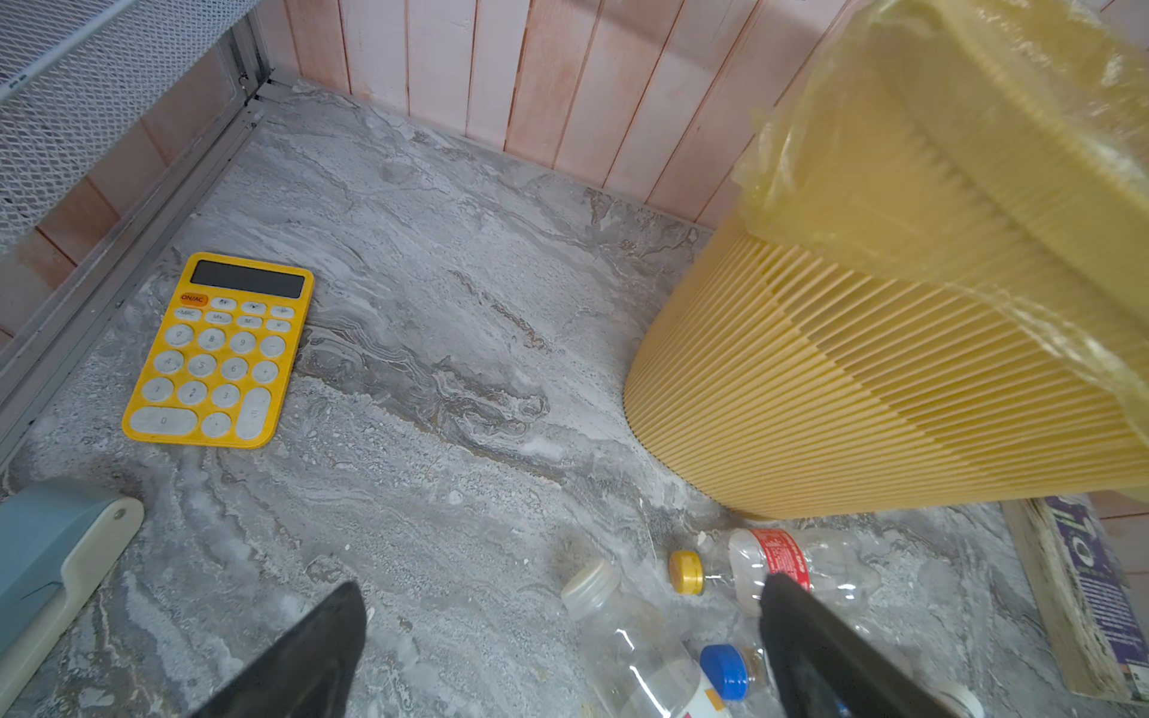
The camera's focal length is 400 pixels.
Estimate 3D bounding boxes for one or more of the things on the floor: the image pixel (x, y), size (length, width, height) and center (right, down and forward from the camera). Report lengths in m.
yellow calculator: [216, 371]; [0.136, 0.087, 0.017]; [-0.255, -0.007, 0.293] m

